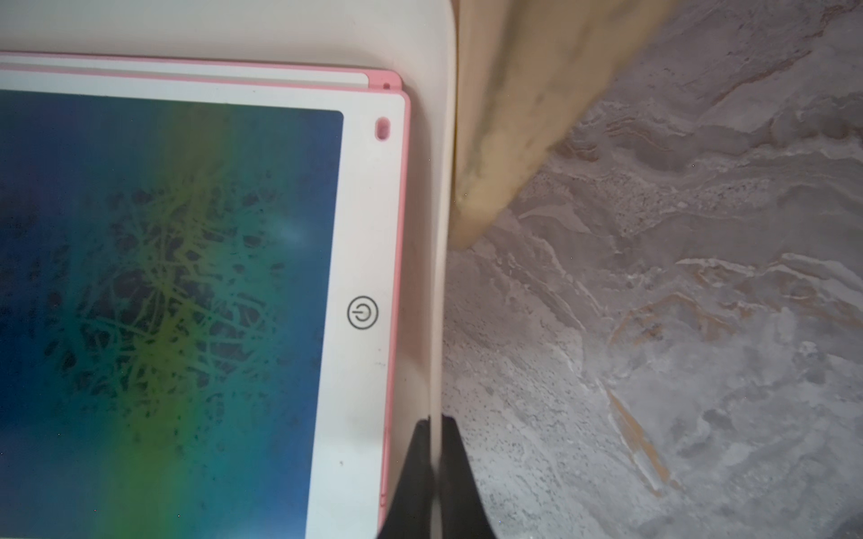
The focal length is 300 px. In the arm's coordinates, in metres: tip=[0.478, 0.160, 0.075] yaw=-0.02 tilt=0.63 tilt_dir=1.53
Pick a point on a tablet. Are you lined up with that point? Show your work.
Tablet: pixel (202, 205)
Going straight down, the gripper lands at: (431, 393)
Error right in the picture ≈ -0.092 m
Error up in the picture ≈ 0.075 m
Picture right, in the arm's axes = (cos(yaw), sin(yaw)) = (cos(-0.02), sin(-0.02)) = (1.000, -0.020)
Picture up, in the arm's axes = (-sin(yaw), cos(yaw)) = (0.020, 1.000)
Move = error right × picture right + error up × picture up = -0.092 × (1.000, -0.020) + 0.075 × (0.020, 1.000) = (-0.090, 0.077) m
Goal = tip + move = (0.478, 0.160) + (-0.090, 0.077) = (0.388, 0.237) m
Length of the move = √((-0.090)² + 0.077²) = 0.118 m
Lined up (within 0.02 m)? 0.118 ≥ 0.02, so no
